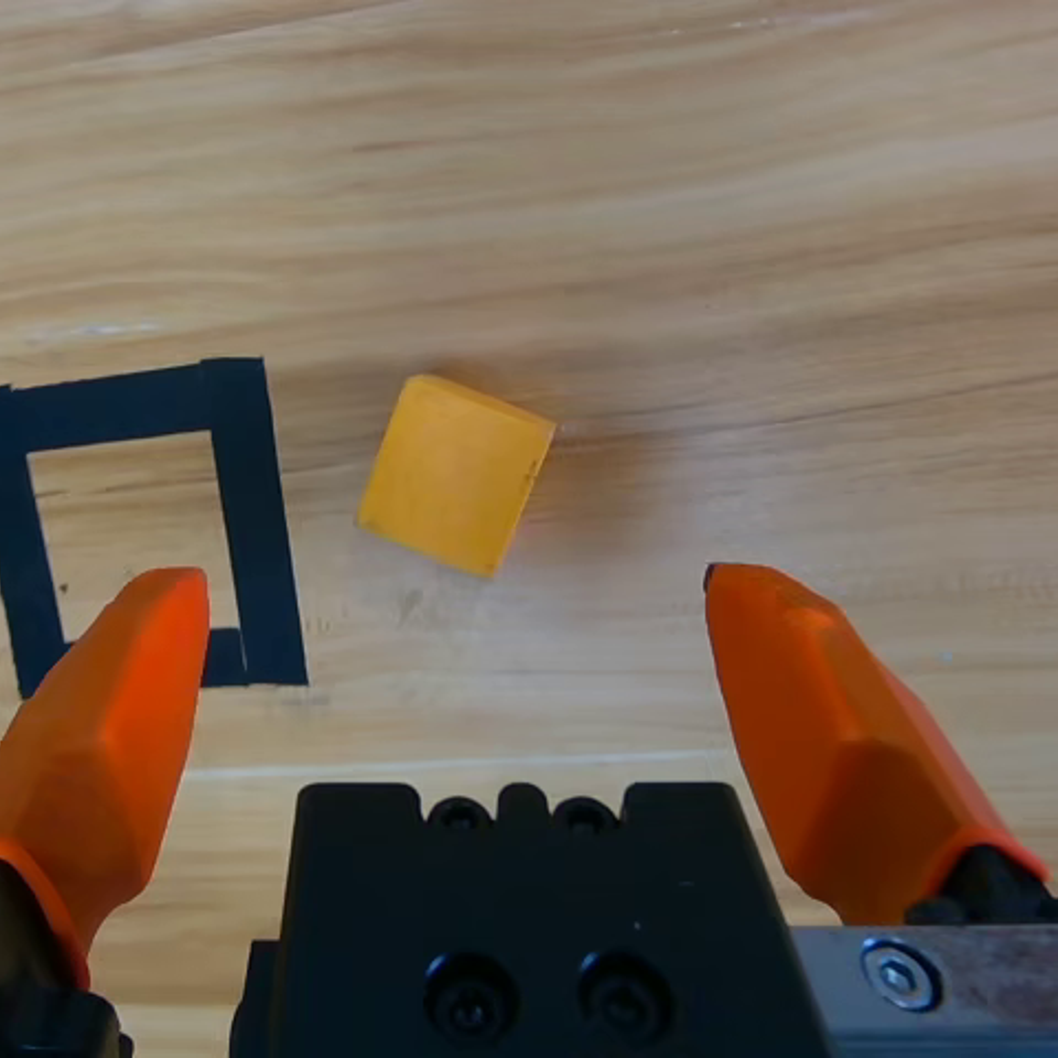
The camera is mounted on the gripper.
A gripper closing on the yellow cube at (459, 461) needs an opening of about 3.8 cm.
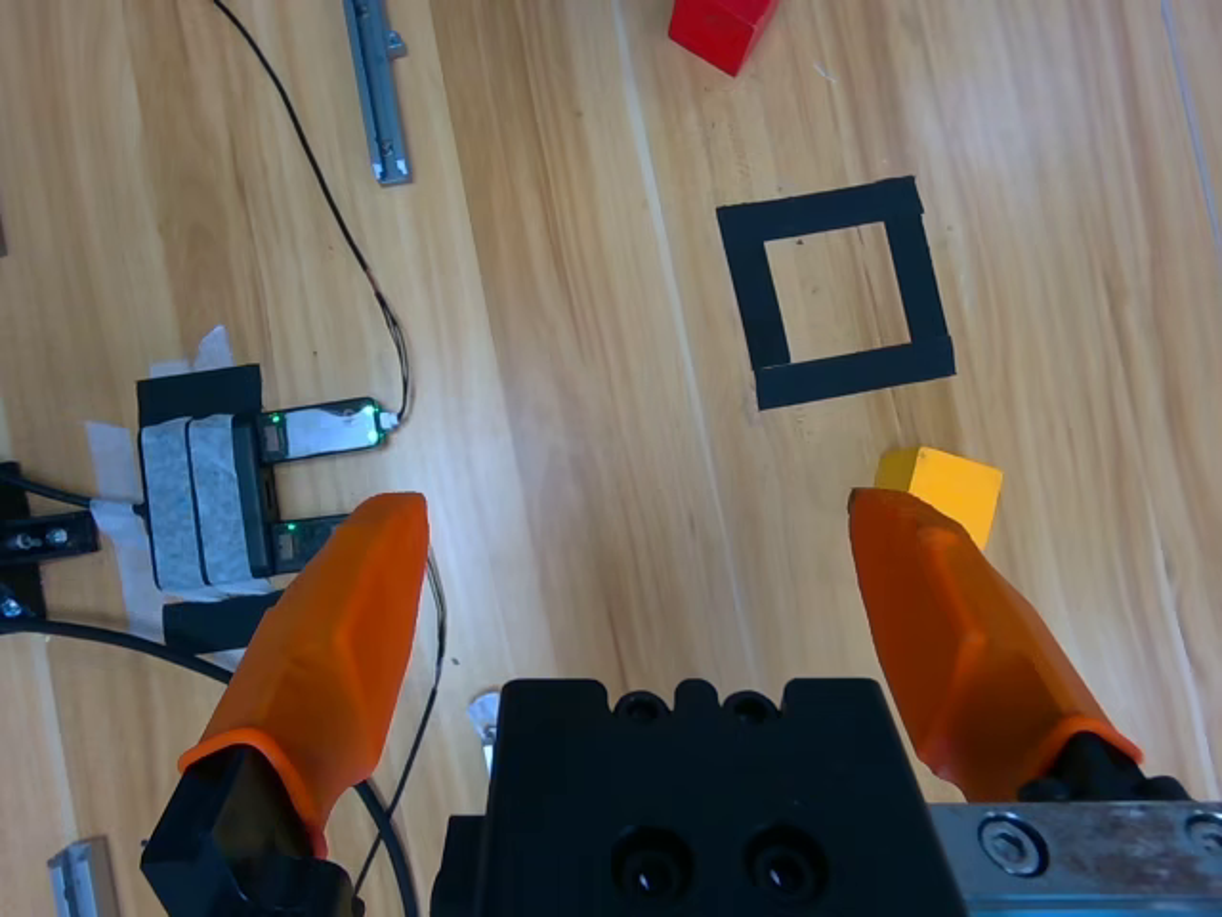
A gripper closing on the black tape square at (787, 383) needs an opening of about 10.1 cm.
